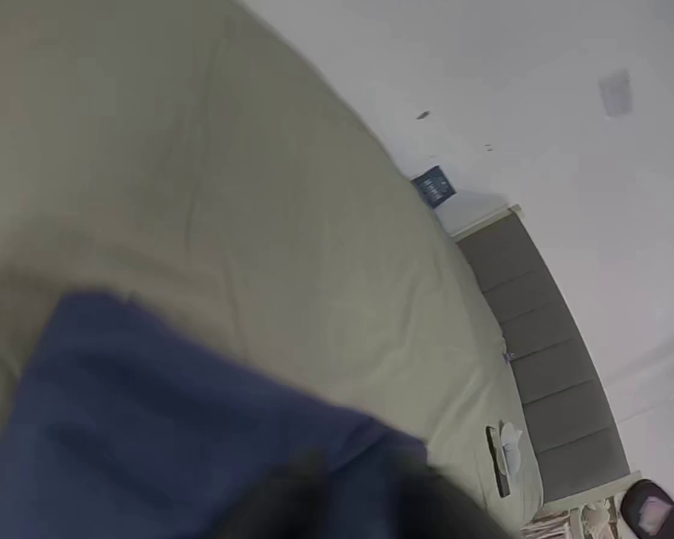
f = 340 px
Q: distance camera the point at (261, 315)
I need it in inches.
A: Roughly 10.4 inches from the viewpoint.
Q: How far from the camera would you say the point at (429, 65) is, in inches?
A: About 38.1 inches from the camera.
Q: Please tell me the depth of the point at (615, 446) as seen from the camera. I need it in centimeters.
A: Its depth is about 67.4 centimeters.
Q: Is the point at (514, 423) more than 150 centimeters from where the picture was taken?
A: Nope
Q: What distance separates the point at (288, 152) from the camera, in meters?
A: Its depth is about 0.447 meters.
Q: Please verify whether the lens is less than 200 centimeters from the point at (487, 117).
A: Yep
